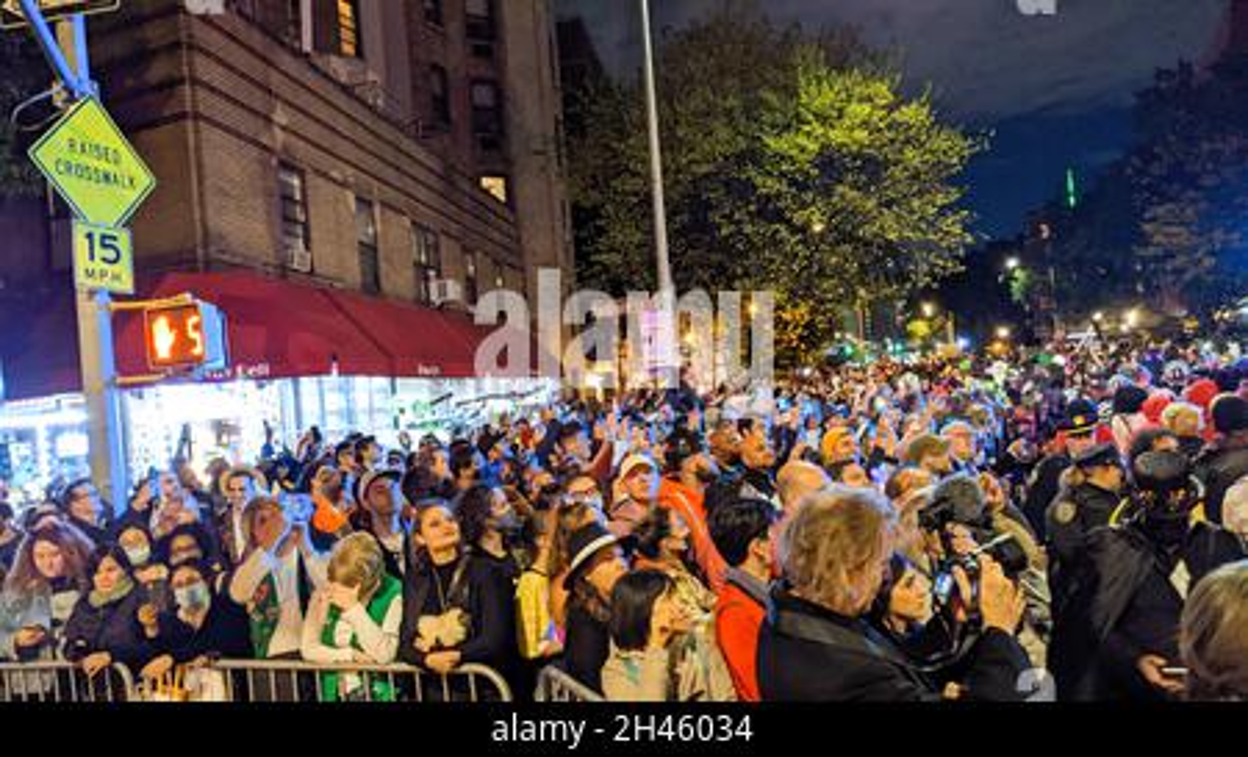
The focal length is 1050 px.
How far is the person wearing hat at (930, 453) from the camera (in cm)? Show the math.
Opposite edges: (901, 458), (954, 458)
Real span: about 33.5 cm
Span in pixels = 954 - 901 = 53 px
Depth = focal length * real span / span in pixels = 1050 * 33.5 / 53 = 663.7 cm
